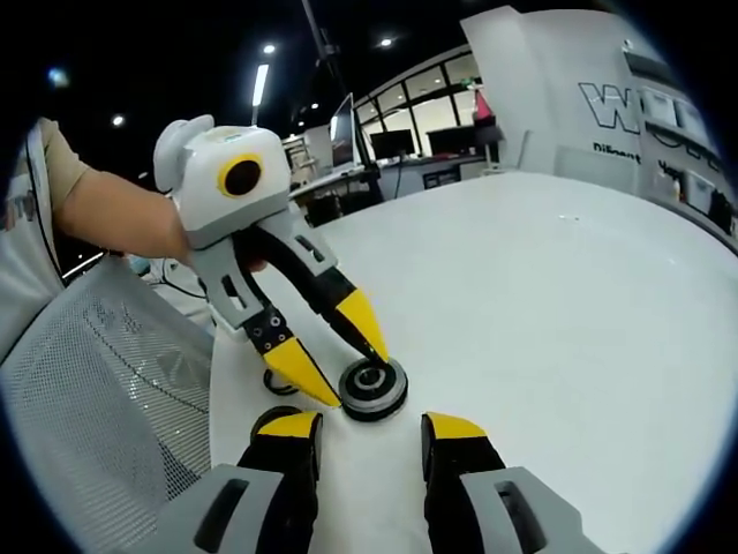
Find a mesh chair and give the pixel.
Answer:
[105, 394]

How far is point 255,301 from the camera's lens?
0.127 meters

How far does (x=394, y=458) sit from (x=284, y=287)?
270 mm

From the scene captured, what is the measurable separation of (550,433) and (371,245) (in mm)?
338

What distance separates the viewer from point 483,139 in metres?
1.719

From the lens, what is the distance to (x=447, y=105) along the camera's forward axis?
2.348m

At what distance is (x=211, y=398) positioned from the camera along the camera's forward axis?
0.566 ft

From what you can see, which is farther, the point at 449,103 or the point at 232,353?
the point at 449,103

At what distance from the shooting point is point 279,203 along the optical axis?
14.7 centimetres

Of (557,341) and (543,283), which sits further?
(543,283)

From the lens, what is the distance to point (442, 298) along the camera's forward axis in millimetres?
224

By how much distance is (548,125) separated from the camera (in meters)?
1.015

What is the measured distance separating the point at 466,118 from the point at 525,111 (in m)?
1.384

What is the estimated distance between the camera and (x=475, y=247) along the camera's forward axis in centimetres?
29.5

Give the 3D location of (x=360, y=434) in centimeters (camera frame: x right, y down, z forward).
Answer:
(-0.7, 8.5, 13.0)

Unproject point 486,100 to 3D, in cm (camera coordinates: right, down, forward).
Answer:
(100.2, -168.6, 146.8)

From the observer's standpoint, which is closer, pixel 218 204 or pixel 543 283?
pixel 218 204

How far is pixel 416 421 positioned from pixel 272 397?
110 mm
